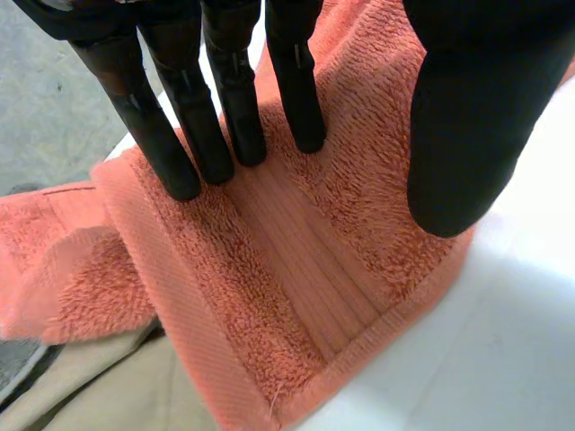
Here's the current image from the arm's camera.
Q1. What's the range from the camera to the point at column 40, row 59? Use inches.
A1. 17.0in

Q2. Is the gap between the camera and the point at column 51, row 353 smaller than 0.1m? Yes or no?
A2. No

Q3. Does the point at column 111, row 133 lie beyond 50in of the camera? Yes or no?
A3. No

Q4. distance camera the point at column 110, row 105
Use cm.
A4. 48.8cm

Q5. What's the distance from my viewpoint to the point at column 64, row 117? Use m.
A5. 0.461m

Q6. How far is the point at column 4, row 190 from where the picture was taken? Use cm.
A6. 43.8cm

